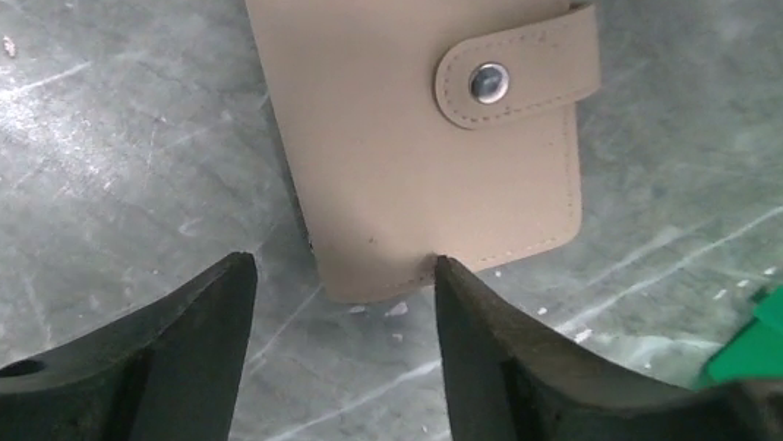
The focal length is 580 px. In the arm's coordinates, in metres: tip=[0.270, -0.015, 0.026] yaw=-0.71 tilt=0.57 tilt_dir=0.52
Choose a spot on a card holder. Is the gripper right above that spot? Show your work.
Card holder: pixel (428, 50)
Going straight down, the gripper lands at: (369, 270)
Offset right in the picture ~ 0.013 m
Offset up in the picture ~ 0.056 m
Picture right, in the arm's axes = (cos(yaw), sin(yaw)) = (cos(-0.71), sin(-0.71)) = (0.758, -0.652)
Picture up, in the arm's axes = (-sin(yaw), cos(yaw)) = (0.652, 0.758)
Move = offset right * picture right + offset up * picture up = 0.013 * (0.758, -0.652) + 0.056 * (0.652, 0.758) = (0.046, 0.034) m
New position = tip + move = (0.270, -0.015) + (0.046, 0.034) = (0.316, 0.019) m
Length of the move = sqrt(0.046**2 + 0.034**2) = 0.057 m
Lined up (within 0.02 m)? 0.057 >= 0.02, so no
